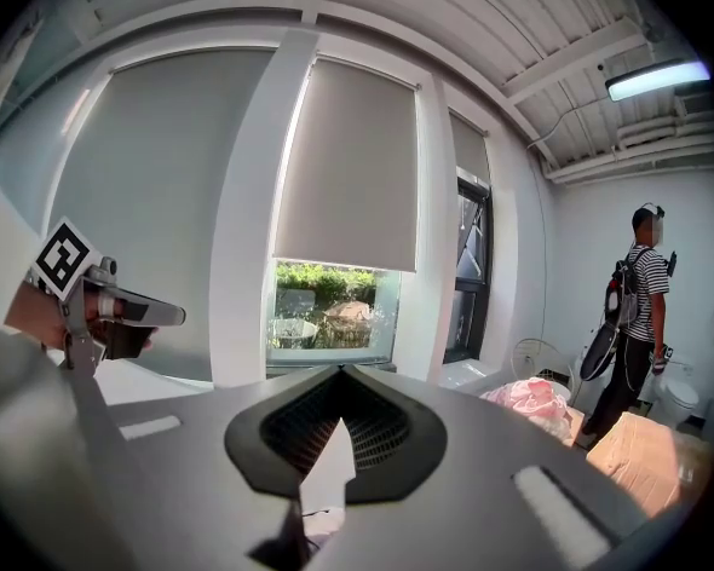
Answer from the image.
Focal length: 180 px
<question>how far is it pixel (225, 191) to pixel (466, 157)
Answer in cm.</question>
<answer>About 169.7 cm</answer>
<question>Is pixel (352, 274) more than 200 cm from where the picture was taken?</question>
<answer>No</answer>
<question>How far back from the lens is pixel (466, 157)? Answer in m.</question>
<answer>About 1.189 m</answer>
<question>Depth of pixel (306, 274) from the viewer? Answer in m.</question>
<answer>About 1.035 m</answer>
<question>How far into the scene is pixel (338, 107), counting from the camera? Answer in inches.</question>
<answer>About 31.2 in</answer>
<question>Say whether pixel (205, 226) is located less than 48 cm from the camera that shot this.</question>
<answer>No</answer>
